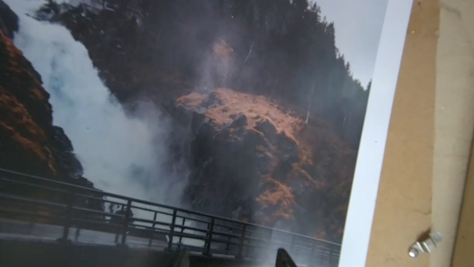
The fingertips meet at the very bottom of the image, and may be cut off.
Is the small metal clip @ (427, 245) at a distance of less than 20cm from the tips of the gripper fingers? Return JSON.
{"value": true}
